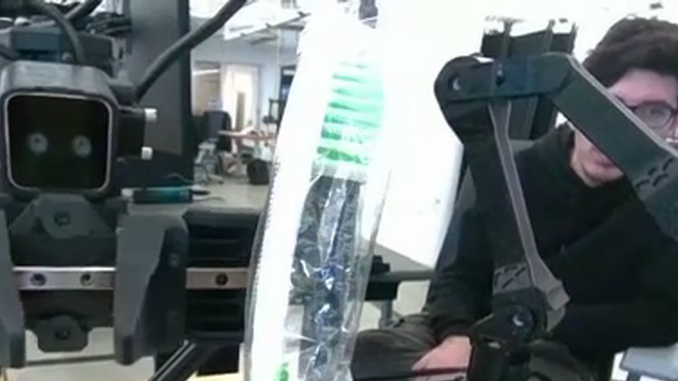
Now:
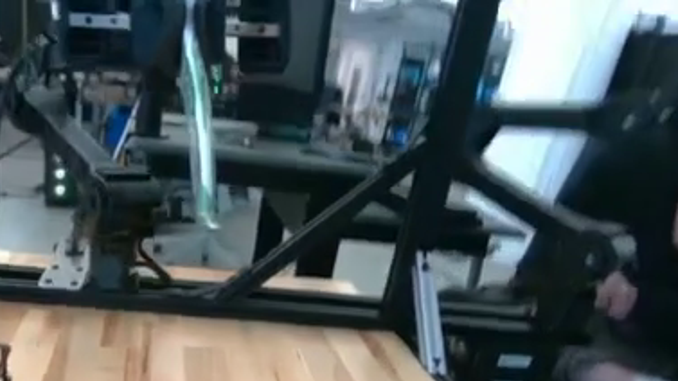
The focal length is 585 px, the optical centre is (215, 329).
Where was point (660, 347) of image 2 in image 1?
[577, 359]
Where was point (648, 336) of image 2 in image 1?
[565, 352]
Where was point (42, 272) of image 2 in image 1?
out of view
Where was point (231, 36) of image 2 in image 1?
hidden
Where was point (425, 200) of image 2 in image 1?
hidden
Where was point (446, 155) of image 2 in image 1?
hidden
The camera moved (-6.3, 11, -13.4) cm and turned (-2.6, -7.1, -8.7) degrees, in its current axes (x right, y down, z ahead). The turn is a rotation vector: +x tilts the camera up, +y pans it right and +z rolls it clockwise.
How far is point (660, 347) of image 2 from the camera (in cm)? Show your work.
Match in image 1: (577, 359)
Lens distortion: too large to triangulate
Depth by eye ≈ 126.6 cm
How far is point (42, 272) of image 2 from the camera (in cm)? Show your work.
Match in image 1: out of view, so can't triangulate
Depth by eye ≈ 72.7 cm
